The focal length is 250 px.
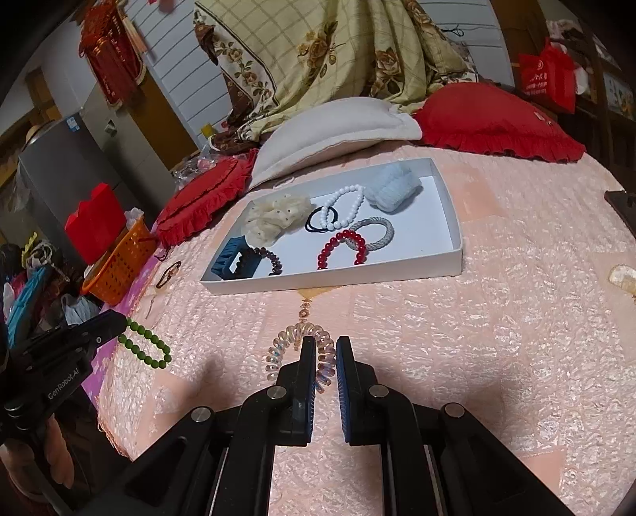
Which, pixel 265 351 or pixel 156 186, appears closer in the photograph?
pixel 265 351

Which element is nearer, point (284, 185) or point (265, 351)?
point (265, 351)

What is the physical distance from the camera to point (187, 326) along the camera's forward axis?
32.8cm

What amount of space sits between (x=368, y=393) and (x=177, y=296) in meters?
0.423

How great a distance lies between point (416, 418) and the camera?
66 mm

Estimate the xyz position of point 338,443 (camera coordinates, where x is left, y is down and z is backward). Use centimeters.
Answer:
(-1.4, 12.4, -15.8)

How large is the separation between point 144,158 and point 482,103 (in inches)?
74.99

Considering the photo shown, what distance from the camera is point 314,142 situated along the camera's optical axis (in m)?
0.449

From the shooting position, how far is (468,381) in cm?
14.8

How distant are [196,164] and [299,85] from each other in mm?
607

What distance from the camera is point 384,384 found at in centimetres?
17.7

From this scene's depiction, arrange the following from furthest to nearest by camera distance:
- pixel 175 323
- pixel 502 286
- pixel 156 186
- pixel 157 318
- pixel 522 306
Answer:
pixel 156 186 → pixel 157 318 → pixel 175 323 → pixel 502 286 → pixel 522 306

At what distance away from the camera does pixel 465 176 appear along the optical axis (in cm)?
29.6

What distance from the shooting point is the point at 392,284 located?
9.27 inches

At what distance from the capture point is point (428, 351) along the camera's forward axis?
179mm

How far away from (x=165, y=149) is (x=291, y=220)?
149.5cm

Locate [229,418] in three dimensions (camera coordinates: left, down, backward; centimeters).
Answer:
(2.9, 4.5, -6.7)

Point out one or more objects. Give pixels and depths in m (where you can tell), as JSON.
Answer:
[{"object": "white tray", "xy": [338, 273], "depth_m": 0.241}, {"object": "clear spiral hair tie", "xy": [296, 349]}]
